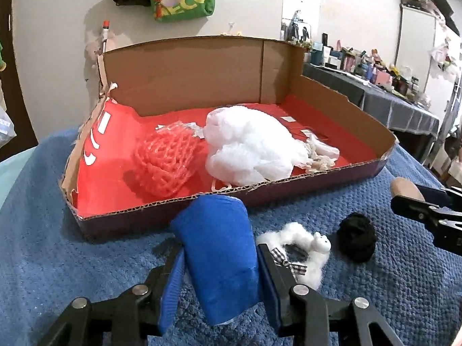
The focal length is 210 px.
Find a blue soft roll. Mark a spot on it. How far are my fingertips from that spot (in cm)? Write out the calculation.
Where the fingertips would meet: pixel (218, 251), depth: about 13.1 cm
Blue soft roll: pixel (218, 251), depth: about 10.4 cm
Forward = object depth - fingertip depth = 10.4 - 13.1 = -2.7 cm
Right of the fingertips: about 0.0 cm
Down from the fingertips: about -0.7 cm
Total distance = sqrt(forward^2 + right^2 + down^2) = sqrt((-2.7)^2 + 0.0^2 + (-0.7)^2) = 2.8 cm
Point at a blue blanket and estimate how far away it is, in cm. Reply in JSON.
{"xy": [52, 251], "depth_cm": 14.4}
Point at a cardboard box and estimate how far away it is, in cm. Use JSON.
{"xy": [167, 214], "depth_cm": 15.4}
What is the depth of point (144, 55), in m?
0.266
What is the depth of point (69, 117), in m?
1.041
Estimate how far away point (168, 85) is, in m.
0.316
